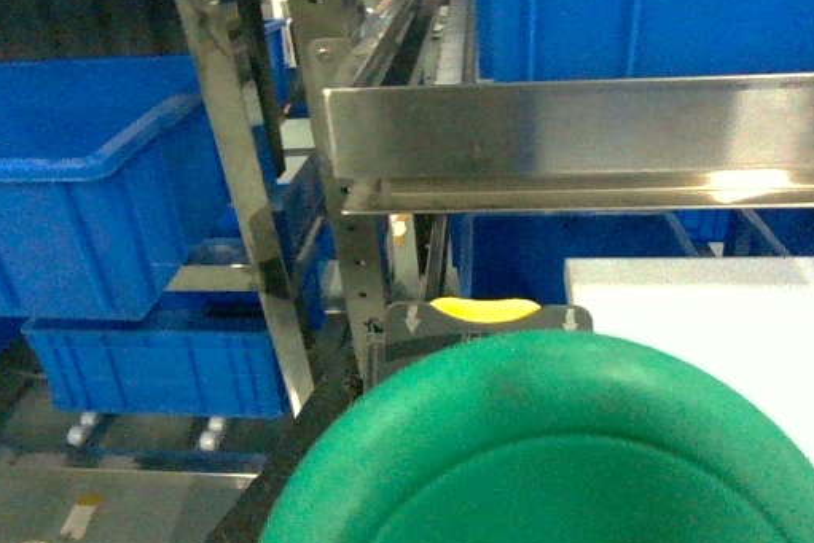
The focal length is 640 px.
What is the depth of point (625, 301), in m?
0.516
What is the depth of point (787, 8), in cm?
41.3
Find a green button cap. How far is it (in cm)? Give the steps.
Position in the image: (567, 465)
Edge pixels: (301, 460), (808, 460)
Apparent span = 808 - 301 = 507 px
Real span ≈ 6.3 cm
Distance = focal length · real span / apparent span = 640 · 6.3 / 507 = 8.0 cm
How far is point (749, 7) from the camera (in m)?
0.418
